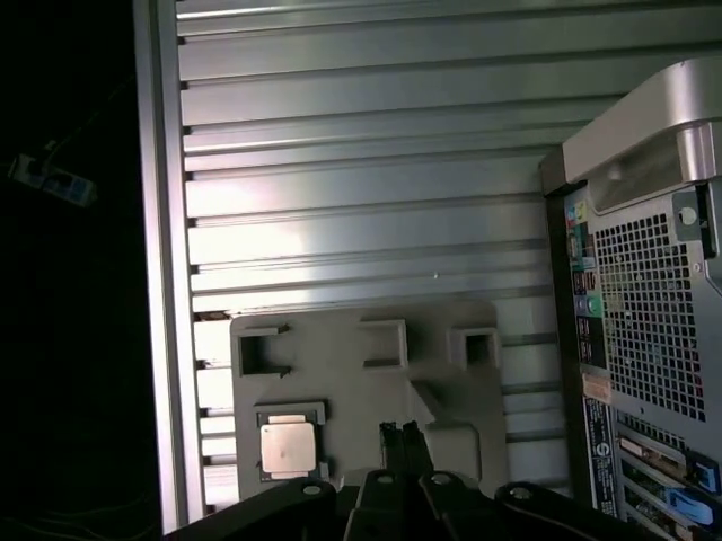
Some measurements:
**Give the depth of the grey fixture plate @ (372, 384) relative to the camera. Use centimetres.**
36.2

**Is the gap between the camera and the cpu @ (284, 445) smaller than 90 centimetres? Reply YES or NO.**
YES

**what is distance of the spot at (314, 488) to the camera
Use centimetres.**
10.9

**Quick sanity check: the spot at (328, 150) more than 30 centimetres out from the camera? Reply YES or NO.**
YES

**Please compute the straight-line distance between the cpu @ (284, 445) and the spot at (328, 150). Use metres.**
0.243

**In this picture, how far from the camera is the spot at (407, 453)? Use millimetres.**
140

